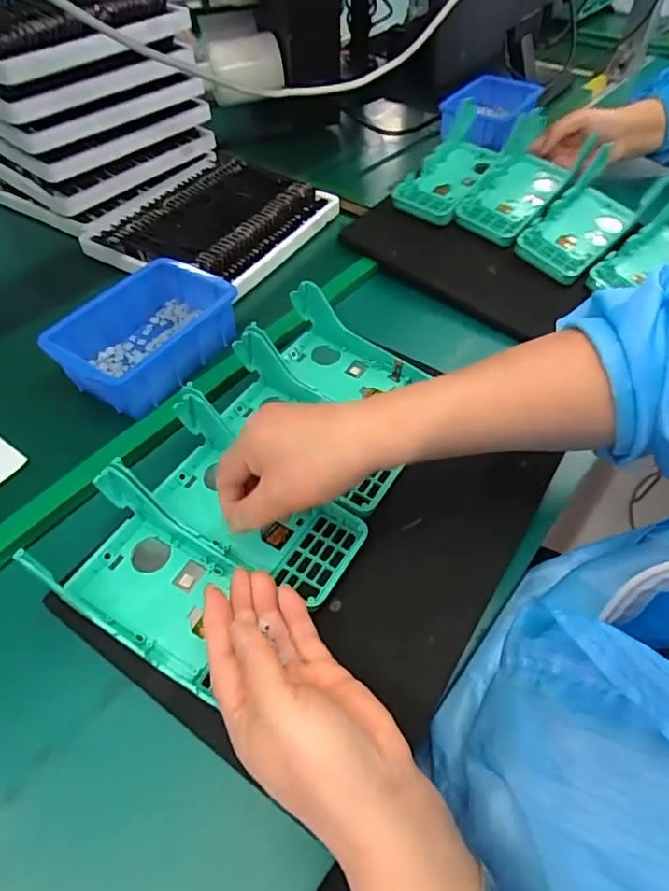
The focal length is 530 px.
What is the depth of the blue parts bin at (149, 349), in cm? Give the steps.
Edge pixels: (79, 389), (216, 277)
True span: about 15.7 cm
Span in the image = sqrt((216 - 79)^2 + (389 - 277)^2) = 177 px
Depth = focal length * true span / span in the image = 530 * 15.7 / 177 = 47.0 cm
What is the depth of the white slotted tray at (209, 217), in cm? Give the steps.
Edge pixels: (80, 244), (338, 199)
True span: about 30.0 cm
Span in the image = sqrt((338 - 80)^2 + (244 - 199)^2) = 262 px
Depth = focal length * true span / span in the image = 530 * 30.0 / 262 = 60.7 cm
